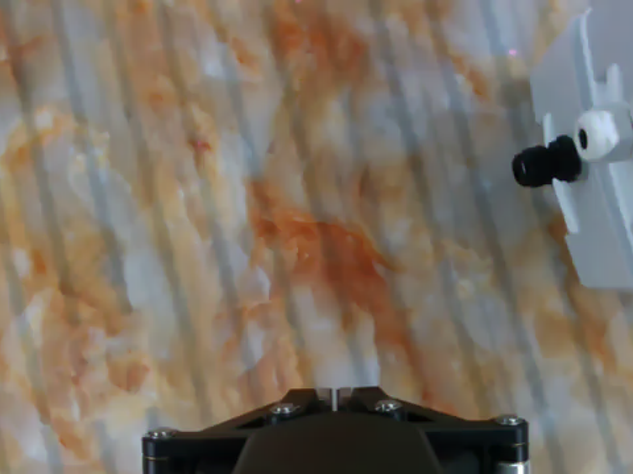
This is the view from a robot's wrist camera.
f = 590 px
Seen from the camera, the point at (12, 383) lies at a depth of 0.463 m.
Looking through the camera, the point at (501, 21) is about 0.443 m away.
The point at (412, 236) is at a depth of 0.443 m.
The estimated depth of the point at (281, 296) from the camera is 0.448 m.
